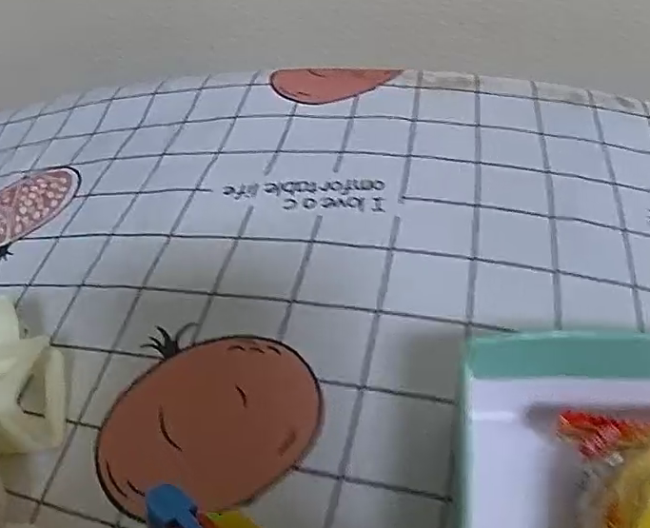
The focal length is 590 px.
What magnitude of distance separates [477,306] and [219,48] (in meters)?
0.240

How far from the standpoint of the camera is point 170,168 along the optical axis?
0.877 feet

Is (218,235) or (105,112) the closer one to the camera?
(218,235)

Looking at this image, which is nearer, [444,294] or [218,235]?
[444,294]

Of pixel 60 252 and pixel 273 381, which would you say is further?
pixel 60 252

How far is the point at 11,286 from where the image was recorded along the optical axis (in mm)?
228

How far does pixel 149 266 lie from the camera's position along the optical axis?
0.219m

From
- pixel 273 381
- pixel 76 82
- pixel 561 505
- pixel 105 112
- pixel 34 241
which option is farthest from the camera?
pixel 76 82

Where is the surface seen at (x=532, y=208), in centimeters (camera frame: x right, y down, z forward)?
(7.9, -2.4, 21.6)

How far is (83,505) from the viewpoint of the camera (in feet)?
0.492

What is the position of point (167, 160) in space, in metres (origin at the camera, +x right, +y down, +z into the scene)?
(-0.073, -0.052, 0.273)

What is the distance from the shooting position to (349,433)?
0.518ft

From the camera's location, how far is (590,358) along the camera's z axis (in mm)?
136

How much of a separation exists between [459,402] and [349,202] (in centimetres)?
11.5

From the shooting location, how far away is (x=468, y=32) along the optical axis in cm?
30.2

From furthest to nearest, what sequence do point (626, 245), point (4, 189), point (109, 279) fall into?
point (4, 189)
point (109, 279)
point (626, 245)

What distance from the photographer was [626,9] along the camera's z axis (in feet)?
0.899

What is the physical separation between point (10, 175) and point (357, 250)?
0.216 m

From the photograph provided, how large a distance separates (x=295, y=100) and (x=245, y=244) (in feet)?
0.352

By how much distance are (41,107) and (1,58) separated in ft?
0.233

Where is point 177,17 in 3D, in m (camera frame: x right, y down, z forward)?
(-0.082, -0.158, 0.335)

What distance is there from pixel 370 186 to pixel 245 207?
5.1 centimetres

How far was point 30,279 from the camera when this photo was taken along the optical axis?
22.9cm
